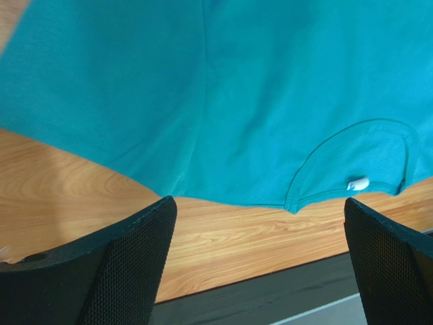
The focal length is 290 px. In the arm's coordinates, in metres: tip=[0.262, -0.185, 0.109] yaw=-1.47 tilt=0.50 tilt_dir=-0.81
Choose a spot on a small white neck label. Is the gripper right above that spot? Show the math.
Small white neck label: pixel (357, 184)
Where the gripper would land: (207, 122)
Error right in the image ≈ 0.172 m
Error up in the image ≈ -0.108 m
Image right, in the arm's axes = (cos(yaw), sin(yaw)) = (cos(-1.47), sin(-1.47)) = (0.101, -0.995)
Image up, in the arm's axes = (-sin(yaw), cos(yaw)) = (0.995, 0.101)
Move = error right × image right + error up × image up = 0.172 × (0.101, -0.995) + (-0.108) × (0.995, 0.101) = (-0.090, -0.182) m
Goal = tip + move = (0.262, -0.185) + (-0.090, -0.182) = (0.172, -0.367) m
Length of the move = √((-0.090)² + (-0.182)²) = 0.203 m
Lined up (within 0.02 m)? 0.203 ≥ 0.02, so no
